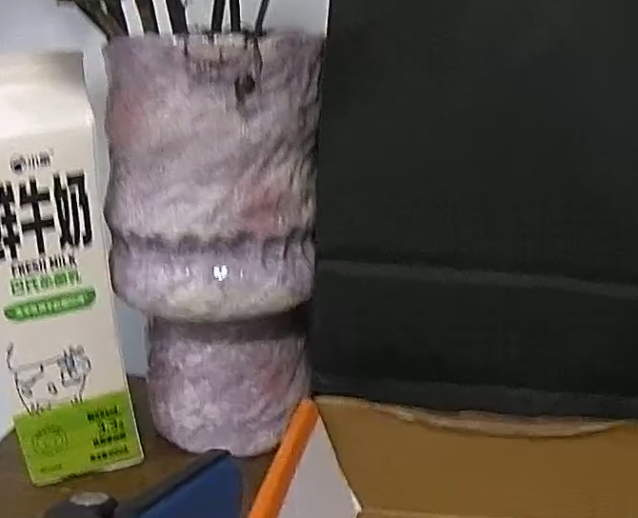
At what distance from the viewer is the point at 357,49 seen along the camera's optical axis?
335 mm

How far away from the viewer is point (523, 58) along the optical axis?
0.316 m

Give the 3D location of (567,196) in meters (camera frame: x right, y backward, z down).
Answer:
(0.118, -0.326, -0.031)

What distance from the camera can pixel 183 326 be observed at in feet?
1.299

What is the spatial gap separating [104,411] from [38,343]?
5.7 cm

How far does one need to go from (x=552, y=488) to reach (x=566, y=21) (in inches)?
9.03

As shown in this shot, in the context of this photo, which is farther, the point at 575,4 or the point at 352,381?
the point at 352,381

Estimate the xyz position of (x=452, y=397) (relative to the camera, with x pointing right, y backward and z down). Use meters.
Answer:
(0.069, -0.362, 0.072)

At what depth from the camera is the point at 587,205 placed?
12.75 inches

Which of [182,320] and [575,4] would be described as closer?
[575,4]

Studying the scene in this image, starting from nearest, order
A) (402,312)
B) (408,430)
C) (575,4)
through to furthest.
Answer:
(575,4), (408,430), (402,312)

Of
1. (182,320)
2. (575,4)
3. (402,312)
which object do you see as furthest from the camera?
(182,320)

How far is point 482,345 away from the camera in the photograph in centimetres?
35.6

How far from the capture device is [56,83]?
14.11 inches

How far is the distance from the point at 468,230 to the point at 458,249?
0.011 m

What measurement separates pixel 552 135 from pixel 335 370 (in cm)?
16.8

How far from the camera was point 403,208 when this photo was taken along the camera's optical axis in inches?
13.76

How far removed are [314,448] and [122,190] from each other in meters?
0.166

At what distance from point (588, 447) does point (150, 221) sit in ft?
0.807

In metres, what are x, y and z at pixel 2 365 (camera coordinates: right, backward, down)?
(-0.176, -0.360, 0.055)

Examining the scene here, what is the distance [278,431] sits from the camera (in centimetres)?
41.8

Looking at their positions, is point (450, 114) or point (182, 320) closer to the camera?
point (450, 114)

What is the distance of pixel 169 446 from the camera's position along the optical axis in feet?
1.403
